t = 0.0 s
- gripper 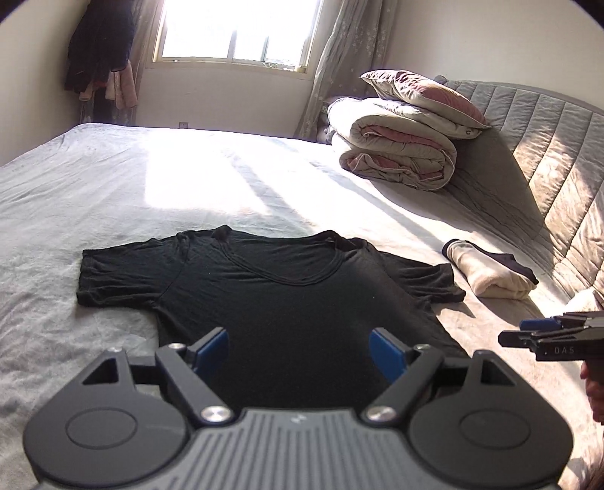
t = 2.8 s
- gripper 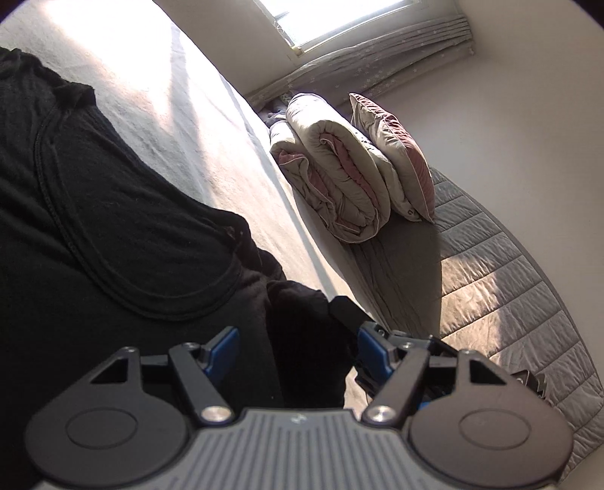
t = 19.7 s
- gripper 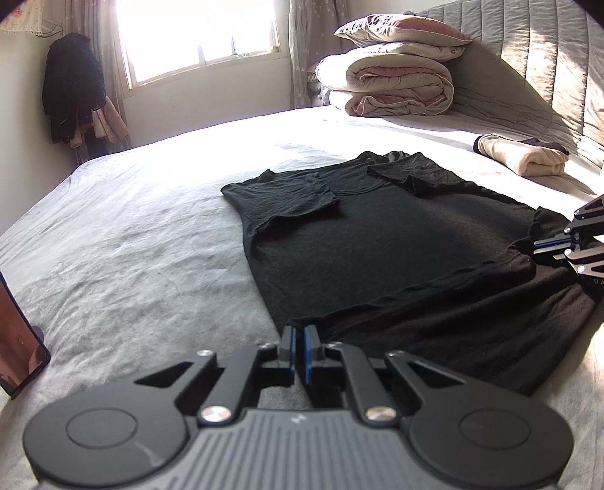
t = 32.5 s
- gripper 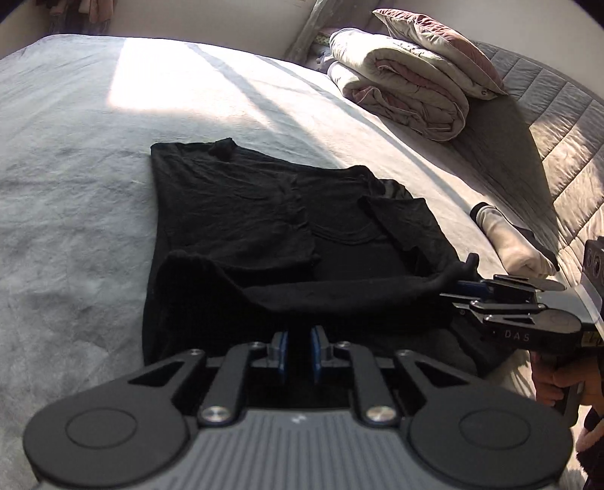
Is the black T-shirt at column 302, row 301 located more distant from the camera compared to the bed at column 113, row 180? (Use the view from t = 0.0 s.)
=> no
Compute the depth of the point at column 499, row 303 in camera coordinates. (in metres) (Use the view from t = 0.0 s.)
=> around 0.476 m
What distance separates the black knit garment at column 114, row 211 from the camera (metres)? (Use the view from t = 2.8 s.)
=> around 0.140 m
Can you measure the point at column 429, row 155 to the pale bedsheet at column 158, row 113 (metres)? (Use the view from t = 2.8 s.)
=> around 1.612 m
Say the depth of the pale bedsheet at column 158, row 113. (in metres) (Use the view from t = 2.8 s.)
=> around 0.266 m
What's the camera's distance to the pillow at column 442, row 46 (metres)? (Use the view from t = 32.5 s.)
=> around 0.684 m
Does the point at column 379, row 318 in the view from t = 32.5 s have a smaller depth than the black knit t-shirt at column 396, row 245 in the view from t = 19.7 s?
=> yes
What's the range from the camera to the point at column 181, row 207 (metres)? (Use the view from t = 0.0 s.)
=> around 0.538 m
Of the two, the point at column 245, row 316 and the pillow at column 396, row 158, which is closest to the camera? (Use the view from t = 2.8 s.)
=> the point at column 245, row 316
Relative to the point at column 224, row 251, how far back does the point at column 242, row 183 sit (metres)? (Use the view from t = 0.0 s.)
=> around 0.286 m
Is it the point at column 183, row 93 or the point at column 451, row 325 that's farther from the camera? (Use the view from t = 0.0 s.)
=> the point at column 183, row 93
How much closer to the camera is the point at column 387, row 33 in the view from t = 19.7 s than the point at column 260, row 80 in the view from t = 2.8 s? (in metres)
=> 1.033 m
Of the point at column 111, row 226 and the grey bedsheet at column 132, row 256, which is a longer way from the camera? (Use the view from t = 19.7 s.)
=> the point at column 111, row 226
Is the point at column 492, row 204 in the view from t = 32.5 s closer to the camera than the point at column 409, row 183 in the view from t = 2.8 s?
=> yes
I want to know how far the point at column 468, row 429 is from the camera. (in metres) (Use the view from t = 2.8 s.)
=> around 0.045 m
